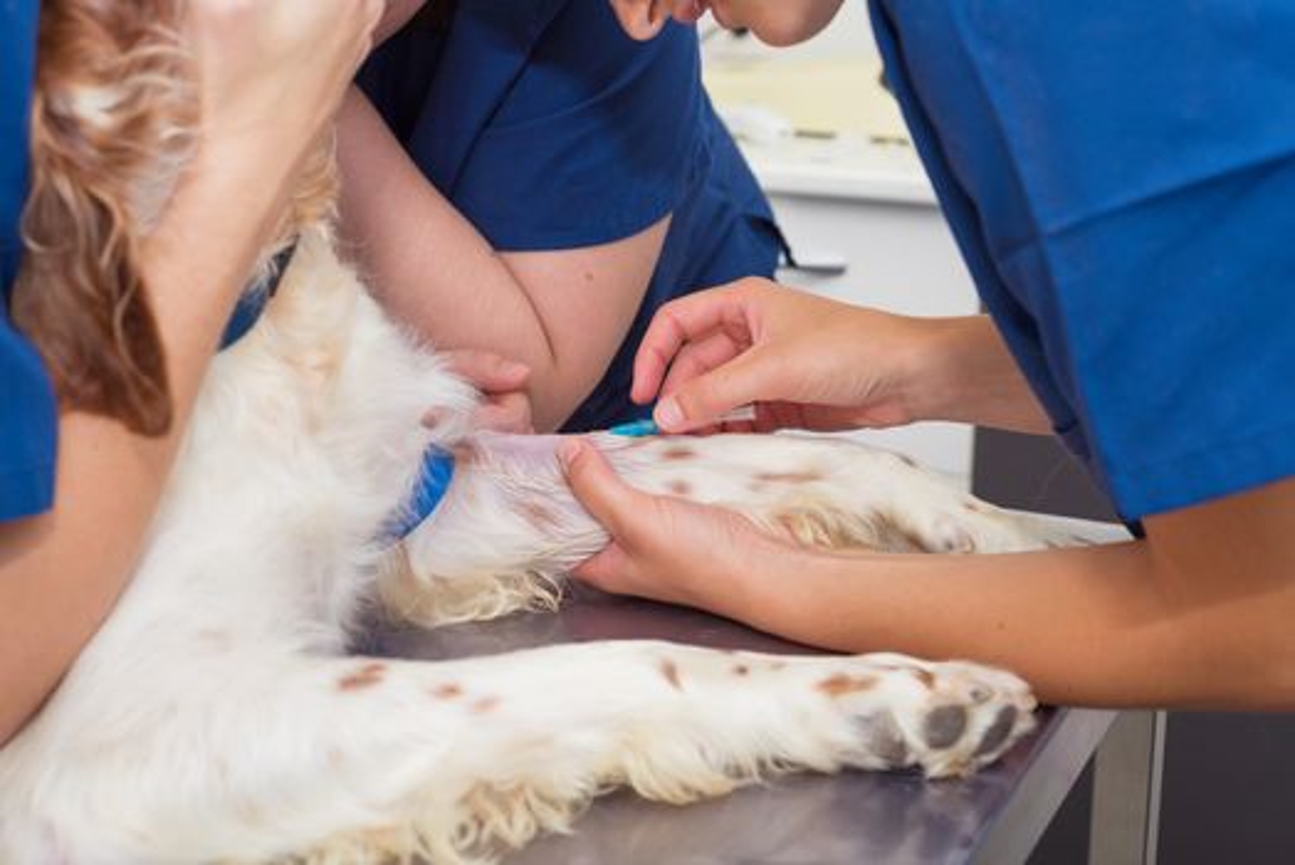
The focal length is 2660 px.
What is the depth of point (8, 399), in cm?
106.3
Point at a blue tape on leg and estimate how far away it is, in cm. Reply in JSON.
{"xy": [423, 493], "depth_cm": 135.8}
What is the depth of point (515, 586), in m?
1.344
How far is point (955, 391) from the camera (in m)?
1.409
